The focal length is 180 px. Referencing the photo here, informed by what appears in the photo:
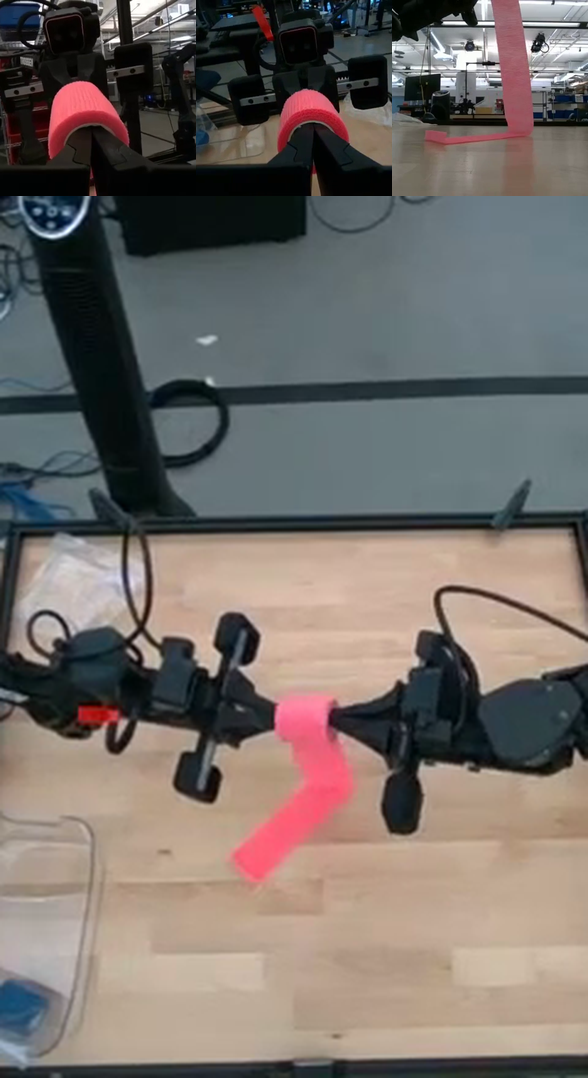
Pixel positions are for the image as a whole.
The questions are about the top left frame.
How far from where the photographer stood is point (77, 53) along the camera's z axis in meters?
0.225

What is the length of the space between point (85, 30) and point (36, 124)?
174.1cm

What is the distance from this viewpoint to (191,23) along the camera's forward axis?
5.584 metres

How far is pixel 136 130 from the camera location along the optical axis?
0.630m

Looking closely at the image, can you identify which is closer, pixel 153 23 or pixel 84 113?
pixel 84 113

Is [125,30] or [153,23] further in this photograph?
[153,23]

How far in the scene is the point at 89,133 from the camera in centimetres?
8.7

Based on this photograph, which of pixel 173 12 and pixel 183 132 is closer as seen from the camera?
pixel 183 132

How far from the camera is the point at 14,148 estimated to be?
1.747m

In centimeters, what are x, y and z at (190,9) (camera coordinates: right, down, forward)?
(223.2, -214.4, 463.8)

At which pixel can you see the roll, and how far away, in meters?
[85,117], 0.091 meters

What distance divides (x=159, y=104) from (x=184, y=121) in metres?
5.297

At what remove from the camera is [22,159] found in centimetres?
49.6

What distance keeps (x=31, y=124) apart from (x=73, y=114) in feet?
1.604

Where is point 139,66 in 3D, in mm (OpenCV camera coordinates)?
(50, -38, 226)

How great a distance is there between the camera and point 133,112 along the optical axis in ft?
2.035

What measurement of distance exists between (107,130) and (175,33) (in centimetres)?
623.6

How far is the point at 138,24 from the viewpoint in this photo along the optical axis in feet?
16.251
